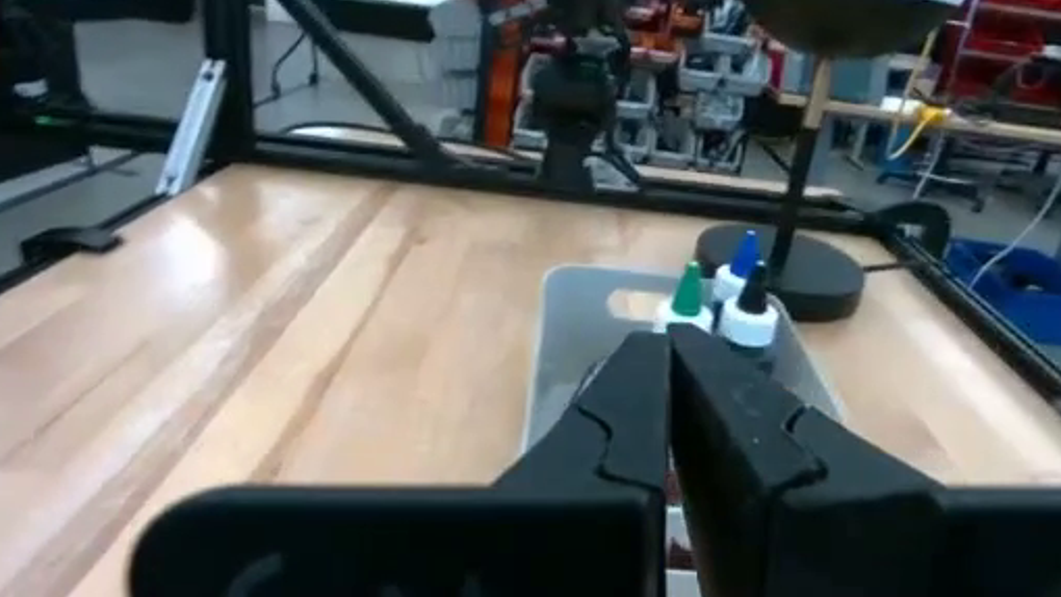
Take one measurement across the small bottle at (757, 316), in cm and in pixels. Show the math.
Actual span ≈ 2.7 cm
Opposite edges: (722, 313), (778, 319)
Span in pixels = √((778 − 722)² + (319 − 313)²) = 56 px
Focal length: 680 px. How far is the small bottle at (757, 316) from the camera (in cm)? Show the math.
Distance = focal length × actual span / span in pixels = 680 × 2.7 / 56 = 32.8 cm
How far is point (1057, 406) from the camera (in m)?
0.47
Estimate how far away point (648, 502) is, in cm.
3.7
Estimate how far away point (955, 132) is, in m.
2.26
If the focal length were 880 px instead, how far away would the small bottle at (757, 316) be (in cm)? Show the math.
Distance = focal length × actual span / span in pixels = 880 × 2.7 / 56 = 42.4 cm
